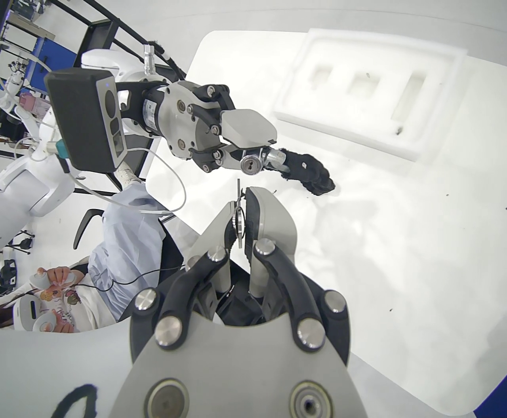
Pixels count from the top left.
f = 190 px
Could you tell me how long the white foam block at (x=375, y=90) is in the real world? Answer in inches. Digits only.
12.3
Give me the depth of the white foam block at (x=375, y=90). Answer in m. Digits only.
0.351
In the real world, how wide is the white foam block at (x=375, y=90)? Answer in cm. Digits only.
21.8
